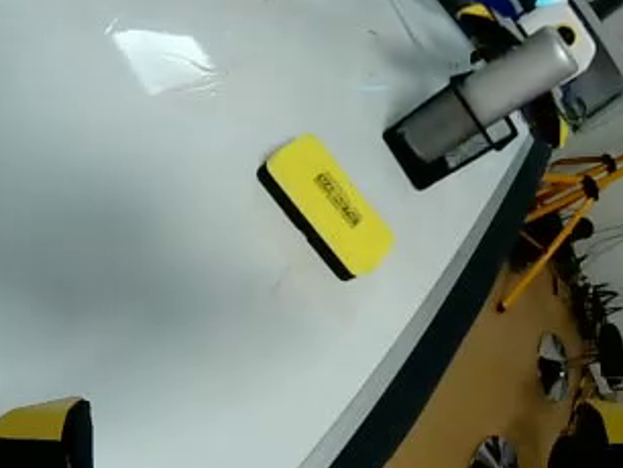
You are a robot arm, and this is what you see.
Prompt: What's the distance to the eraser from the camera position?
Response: 31.2 cm.

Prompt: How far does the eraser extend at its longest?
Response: 11.3 cm.

